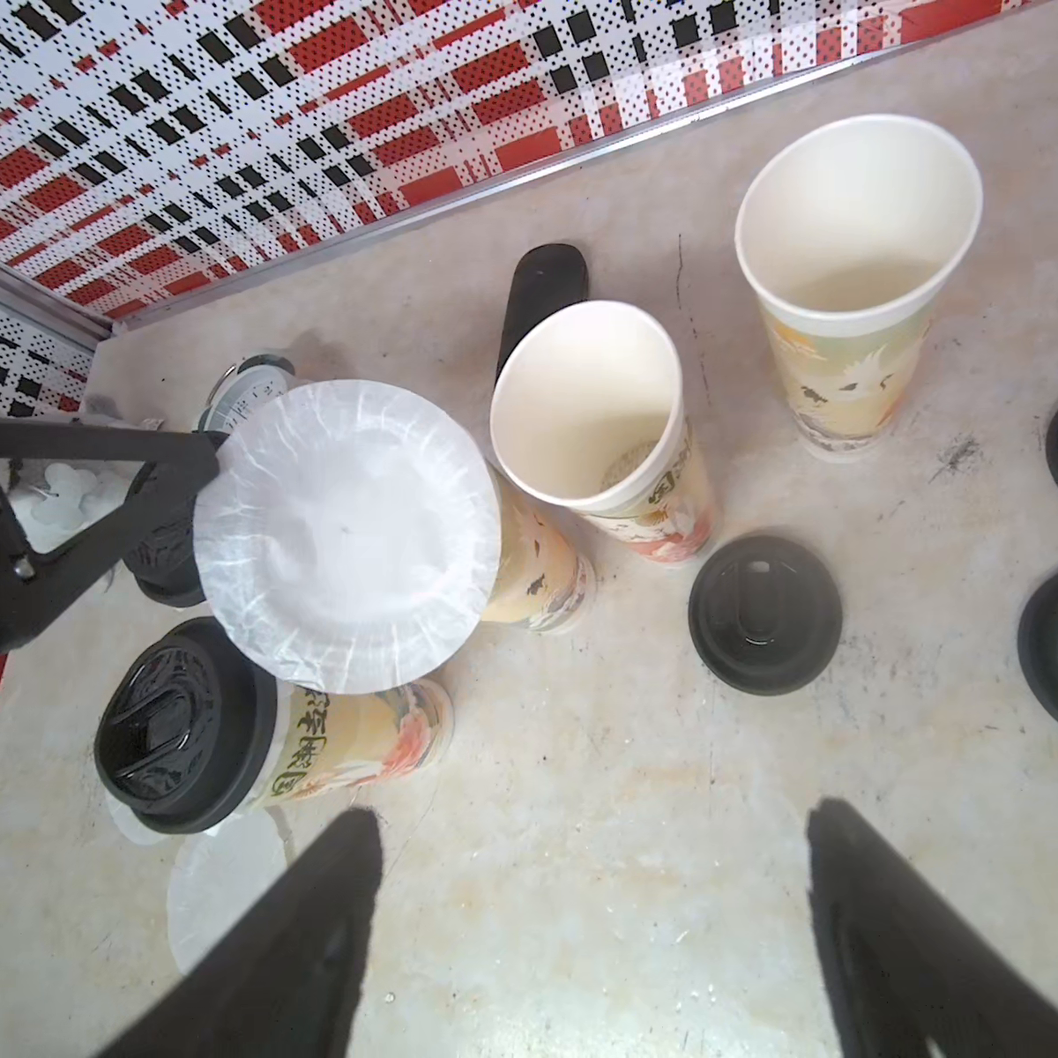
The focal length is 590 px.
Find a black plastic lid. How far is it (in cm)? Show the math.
Pixel: (765, 614)
Edge pixels: (689, 614), (841, 614)
Size in the image = 841 - 689 = 152 px
Actual size ≈ 8.6 cm
Distance = focal length × actual size / size in the image = 590 × 8.6 / 152 = 33.4 cm
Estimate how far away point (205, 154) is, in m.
0.587
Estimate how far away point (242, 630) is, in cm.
23.6
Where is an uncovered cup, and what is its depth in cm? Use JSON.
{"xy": [859, 211], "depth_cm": 26.2}
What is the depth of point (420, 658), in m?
0.246
